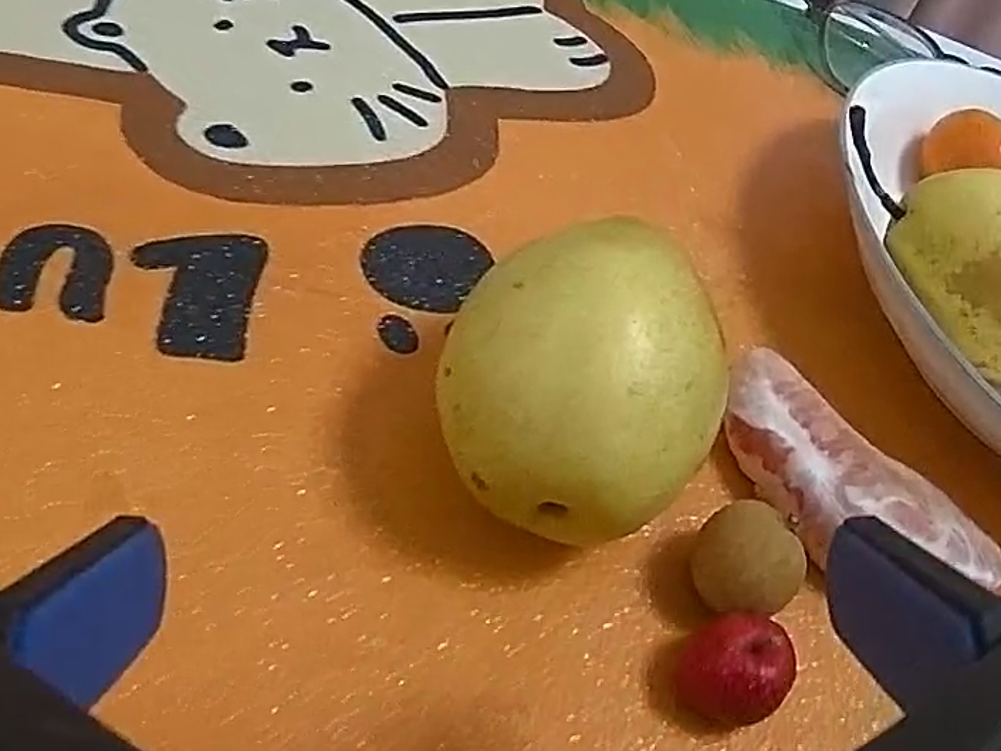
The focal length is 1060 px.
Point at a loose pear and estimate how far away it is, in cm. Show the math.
Position in the image: (582, 382)
Edge pixels: (529, 243), (637, 530)
Apparent size = sqrt((637 - 529)**2 + (530 - 243)**2) = 307 px
Real size ~ 6.2 cm
Distance from the camera = focal length * real size / apparent size = 1060 * 6.2 / 307 = 21.4 cm
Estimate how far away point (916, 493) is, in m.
0.248
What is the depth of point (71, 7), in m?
0.311
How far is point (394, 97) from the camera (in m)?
0.326
